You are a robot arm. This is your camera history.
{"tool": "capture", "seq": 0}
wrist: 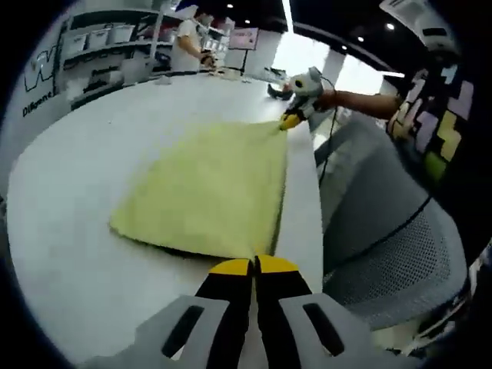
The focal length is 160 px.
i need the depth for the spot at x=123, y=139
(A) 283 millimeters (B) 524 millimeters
(A) 283 millimeters
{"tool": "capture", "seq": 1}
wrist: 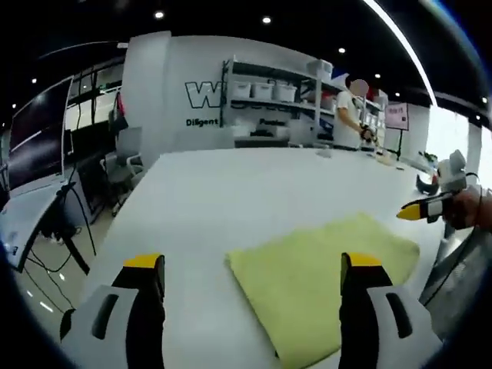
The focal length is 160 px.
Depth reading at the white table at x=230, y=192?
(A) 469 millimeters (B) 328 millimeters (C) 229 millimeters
(A) 469 millimeters
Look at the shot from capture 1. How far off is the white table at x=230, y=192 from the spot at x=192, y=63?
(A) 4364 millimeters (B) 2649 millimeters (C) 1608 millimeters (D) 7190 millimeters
(B) 2649 millimeters
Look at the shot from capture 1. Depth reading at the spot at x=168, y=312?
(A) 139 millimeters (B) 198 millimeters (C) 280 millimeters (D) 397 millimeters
(A) 139 millimeters
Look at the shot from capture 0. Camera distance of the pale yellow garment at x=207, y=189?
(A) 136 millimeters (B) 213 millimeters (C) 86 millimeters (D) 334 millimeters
(B) 213 millimeters
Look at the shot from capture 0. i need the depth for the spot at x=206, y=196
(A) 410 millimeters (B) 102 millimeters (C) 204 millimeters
(C) 204 millimeters
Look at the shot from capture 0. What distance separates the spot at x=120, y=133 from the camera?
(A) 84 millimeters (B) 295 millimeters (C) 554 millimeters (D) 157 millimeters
(B) 295 millimeters
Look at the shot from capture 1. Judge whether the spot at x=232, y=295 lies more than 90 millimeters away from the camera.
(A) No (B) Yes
(B) Yes
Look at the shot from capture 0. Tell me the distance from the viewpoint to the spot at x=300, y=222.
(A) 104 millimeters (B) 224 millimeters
(B) 224 millimeters
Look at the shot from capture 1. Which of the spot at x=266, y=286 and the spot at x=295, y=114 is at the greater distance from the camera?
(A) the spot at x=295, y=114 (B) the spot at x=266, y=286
(A) the spot at x=295, y=114
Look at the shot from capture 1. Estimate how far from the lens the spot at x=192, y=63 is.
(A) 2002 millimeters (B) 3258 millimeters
(A) 2002 millimeters
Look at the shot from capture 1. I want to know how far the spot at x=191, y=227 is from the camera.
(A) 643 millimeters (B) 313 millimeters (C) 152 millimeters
(B) 313 millimeters
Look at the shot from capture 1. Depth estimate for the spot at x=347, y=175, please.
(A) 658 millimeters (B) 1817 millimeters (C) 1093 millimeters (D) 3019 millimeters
(A) 658 millimeters
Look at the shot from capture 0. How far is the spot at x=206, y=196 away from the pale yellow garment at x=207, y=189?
12 millimeters
